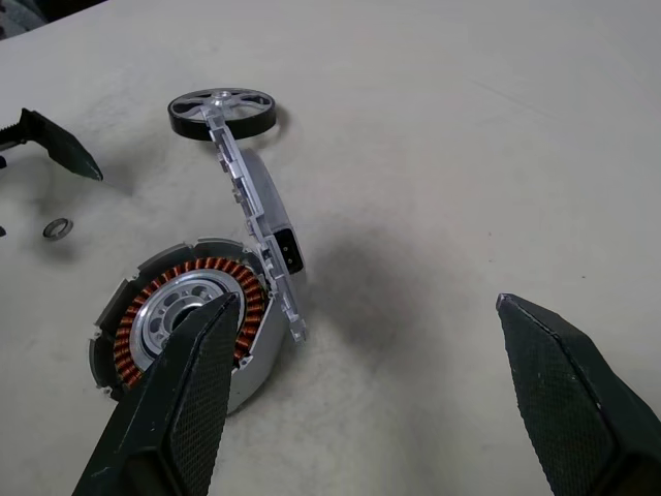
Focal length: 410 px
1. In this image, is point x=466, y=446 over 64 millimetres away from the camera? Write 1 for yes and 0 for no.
1
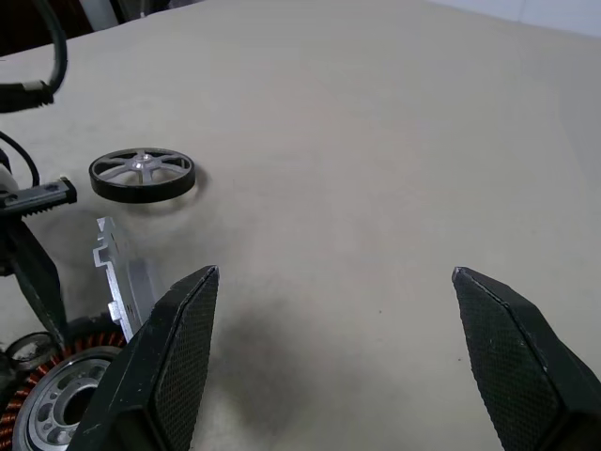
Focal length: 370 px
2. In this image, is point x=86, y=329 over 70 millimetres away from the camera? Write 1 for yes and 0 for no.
1
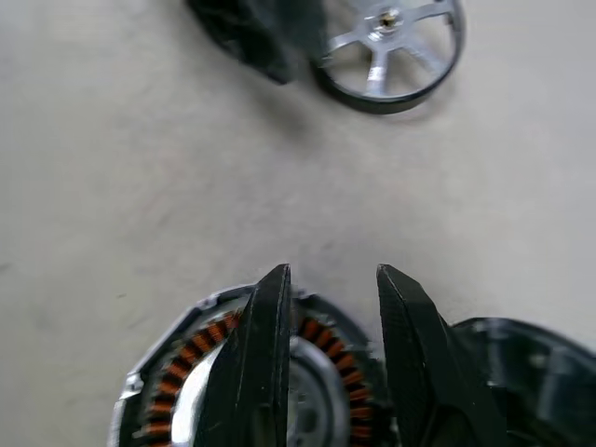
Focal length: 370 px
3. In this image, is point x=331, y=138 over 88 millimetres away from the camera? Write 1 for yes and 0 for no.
1
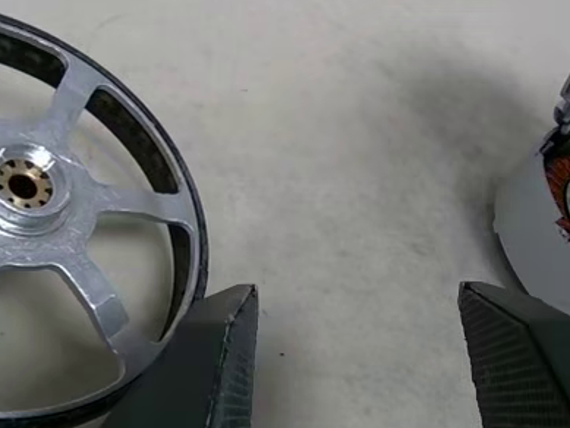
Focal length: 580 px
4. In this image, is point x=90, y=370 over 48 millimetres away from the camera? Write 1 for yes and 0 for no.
1
